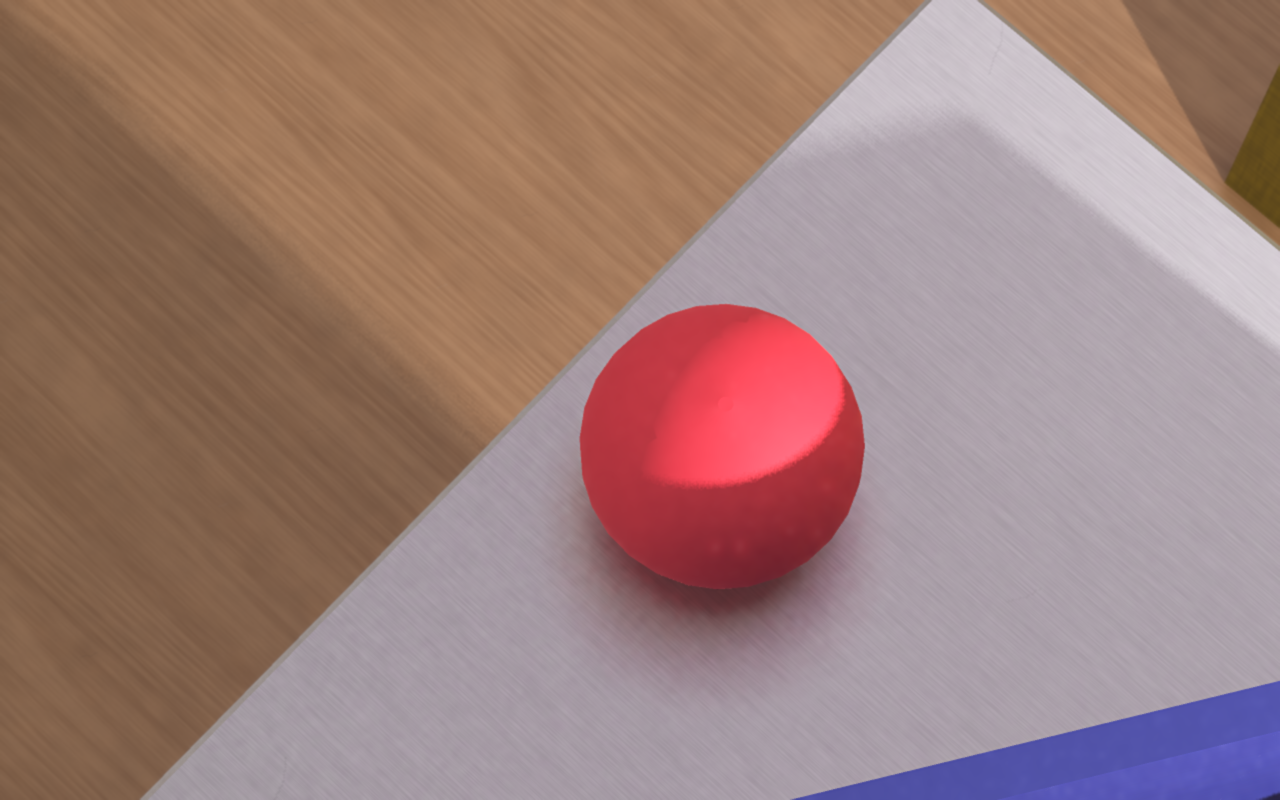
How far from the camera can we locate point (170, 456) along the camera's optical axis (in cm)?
171.9

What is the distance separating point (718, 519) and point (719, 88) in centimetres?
100.1

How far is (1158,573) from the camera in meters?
0.855

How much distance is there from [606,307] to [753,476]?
0.952 metres

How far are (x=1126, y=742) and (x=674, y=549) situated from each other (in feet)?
0.439

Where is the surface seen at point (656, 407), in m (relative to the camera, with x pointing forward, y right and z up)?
(0.799, 0.004, -0.002)

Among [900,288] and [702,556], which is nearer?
[702,556]

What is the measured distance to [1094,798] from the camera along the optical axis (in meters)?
0.747

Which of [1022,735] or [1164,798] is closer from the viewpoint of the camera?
[1164,798]

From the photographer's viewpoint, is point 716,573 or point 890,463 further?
point 890,463

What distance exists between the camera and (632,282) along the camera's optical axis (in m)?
1.747

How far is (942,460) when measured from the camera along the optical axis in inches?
34.00

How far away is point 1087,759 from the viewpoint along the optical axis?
0.719m

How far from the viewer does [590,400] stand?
2.690ft

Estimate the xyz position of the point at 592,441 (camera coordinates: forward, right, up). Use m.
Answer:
(0.814, -0.011, -0.010)

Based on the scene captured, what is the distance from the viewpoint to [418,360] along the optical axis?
173.4 cm

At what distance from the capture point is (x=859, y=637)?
85.0cm

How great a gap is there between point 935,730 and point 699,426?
108mm

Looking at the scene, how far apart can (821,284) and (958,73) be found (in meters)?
0.070

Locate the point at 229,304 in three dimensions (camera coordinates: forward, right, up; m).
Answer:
(1.743, -0.211, 0.049)

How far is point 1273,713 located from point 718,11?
1.109 metres
